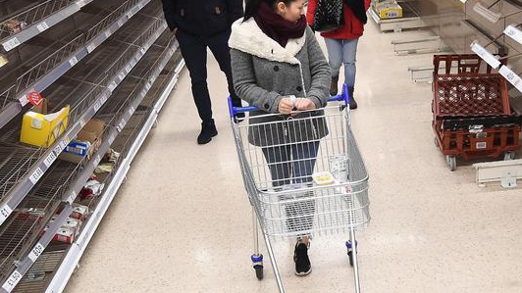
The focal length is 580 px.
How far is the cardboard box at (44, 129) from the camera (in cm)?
343.4
